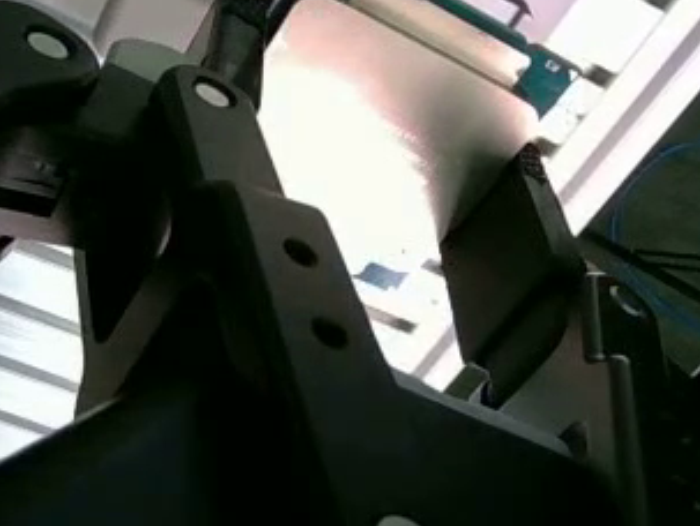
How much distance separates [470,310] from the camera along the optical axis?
0.504ft

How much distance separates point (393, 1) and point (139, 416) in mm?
103

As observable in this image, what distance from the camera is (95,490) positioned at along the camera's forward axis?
6.8 centimetres

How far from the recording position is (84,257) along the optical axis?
117mm

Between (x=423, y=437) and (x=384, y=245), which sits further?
(x=384, y=245)

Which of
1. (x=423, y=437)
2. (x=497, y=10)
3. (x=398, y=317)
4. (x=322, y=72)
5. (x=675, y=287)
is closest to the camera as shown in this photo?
(x=423, y=437)

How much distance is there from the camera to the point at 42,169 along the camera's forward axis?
0.107 metres

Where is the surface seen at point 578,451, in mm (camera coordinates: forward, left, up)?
(102, -24, -20)

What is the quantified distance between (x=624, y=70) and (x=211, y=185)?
0.323 metres

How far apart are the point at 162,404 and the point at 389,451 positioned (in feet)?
0.063

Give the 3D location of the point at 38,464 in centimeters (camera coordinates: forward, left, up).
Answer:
(6.8, 2.3, -1.5)

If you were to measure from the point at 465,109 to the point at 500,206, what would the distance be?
1.8 centimetres

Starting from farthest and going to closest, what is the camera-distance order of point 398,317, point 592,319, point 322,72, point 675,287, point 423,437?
point 675,287 → point 398,317 → point 322,72 → point 592,319 → point 423,437

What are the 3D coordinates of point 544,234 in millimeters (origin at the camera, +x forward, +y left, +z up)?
(145, -30, 5)

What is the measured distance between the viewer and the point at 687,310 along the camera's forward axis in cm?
152.5

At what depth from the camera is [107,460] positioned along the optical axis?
0.231 ft

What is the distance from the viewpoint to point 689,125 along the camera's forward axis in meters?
1.361

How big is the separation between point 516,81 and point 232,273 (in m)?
0.092

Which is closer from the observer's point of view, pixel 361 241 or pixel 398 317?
pixel 361 241

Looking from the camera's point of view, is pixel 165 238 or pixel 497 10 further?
pixel 497 10

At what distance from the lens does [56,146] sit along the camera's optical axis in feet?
0.346

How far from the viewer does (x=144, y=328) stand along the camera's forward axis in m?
0.101

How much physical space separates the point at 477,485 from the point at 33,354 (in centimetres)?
43.1
